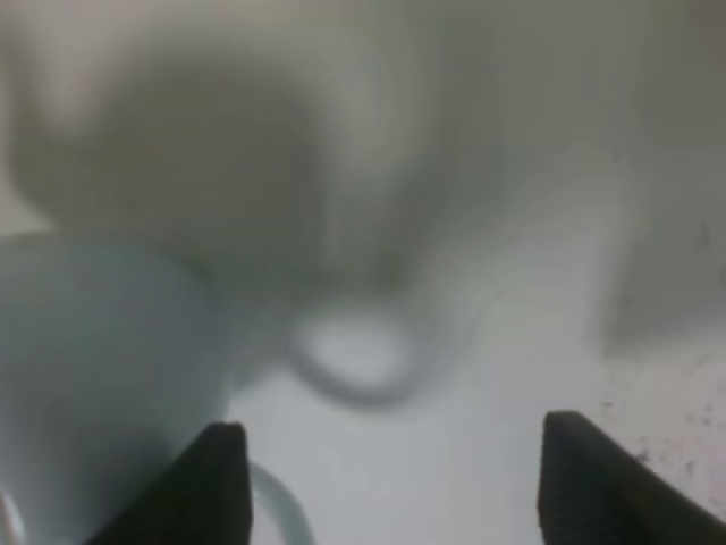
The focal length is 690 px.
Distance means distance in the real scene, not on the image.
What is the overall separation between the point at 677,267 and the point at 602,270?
1.4 cm

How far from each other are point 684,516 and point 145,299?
12.5 centimetres

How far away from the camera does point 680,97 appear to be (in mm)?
132

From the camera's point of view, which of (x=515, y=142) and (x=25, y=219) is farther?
(x=25, y=219)

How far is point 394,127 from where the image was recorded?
0.15 m

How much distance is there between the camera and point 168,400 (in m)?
0.17

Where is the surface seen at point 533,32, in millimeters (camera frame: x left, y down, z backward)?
(-33, -47, -135)

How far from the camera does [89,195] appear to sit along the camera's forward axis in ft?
0.55

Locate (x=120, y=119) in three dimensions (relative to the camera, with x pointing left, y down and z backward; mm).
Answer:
(57, -36, -162)

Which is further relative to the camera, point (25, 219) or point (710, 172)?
point (25, 219)

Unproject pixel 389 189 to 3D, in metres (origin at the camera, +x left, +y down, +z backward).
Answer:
(-0.005, -0.019, -0.151)

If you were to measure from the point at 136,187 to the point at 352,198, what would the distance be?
53 mm

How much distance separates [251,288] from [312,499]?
58mm

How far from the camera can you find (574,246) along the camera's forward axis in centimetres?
14.5

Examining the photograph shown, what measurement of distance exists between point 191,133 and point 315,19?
3.9 centimetres

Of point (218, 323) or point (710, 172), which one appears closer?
point (710, 172)

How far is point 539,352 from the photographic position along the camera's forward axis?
0.15 m

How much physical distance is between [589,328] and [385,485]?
0.06 meters

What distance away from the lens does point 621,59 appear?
0.13 m

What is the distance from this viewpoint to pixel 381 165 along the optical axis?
15.0 centimetres

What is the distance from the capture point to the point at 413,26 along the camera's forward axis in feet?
0.46
